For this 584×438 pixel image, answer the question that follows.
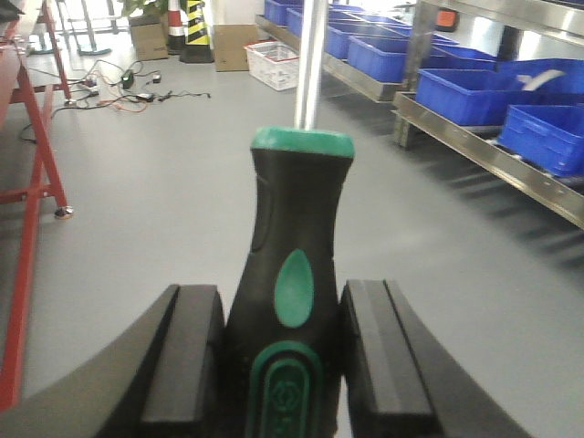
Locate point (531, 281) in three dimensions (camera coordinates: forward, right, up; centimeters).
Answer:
(168.9, 92.9, -30.6)

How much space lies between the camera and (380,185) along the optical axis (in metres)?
2.241

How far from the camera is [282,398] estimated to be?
0.098 meters

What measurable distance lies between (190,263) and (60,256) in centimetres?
50.6

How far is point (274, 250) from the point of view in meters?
0.104

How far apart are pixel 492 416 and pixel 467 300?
1.691 m

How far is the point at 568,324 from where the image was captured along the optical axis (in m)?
1.518

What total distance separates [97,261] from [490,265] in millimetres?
1522

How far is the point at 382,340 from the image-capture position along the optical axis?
3.43 inches

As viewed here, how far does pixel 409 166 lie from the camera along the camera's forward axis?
2.406 meters

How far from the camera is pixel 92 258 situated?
175.8cm

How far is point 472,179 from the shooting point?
2.304 meters

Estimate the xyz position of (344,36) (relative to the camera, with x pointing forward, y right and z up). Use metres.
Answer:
(2.671, 0.372, 0.965)

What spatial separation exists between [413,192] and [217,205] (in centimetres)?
94.4

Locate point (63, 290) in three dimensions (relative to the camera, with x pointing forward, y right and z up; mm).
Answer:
(1617, -776, -326)

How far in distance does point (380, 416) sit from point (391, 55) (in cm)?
248.4

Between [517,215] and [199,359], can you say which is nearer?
[199,359]

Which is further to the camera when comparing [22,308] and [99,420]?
[22,308]

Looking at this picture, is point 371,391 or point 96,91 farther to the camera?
point 96,91

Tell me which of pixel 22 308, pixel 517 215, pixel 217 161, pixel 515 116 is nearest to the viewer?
pixel 22 308

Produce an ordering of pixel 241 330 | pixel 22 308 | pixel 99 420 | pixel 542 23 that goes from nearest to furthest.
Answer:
pixel 99 420 < pixel 241 330 < pixel 22 308 < pixel 542 23

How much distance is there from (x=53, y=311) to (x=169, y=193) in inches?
30.56

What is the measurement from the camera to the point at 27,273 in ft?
4.856
